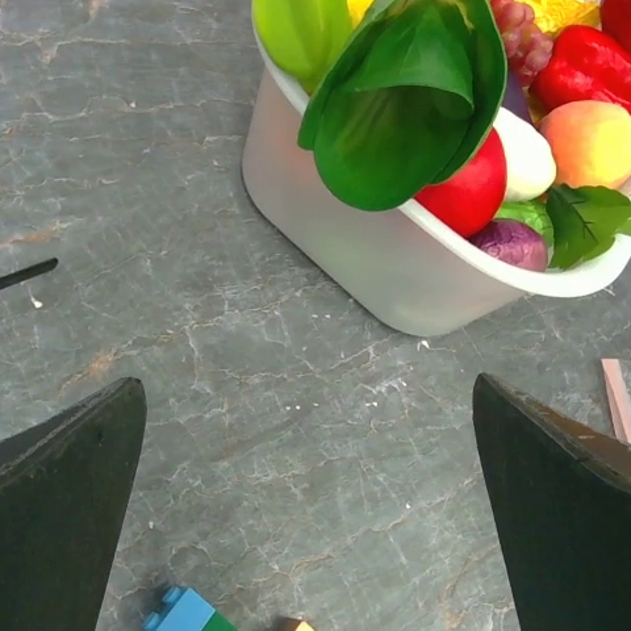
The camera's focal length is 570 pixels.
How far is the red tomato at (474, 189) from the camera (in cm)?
33.8
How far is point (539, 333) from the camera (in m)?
0.507
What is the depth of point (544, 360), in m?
0.496
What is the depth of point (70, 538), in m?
0.103
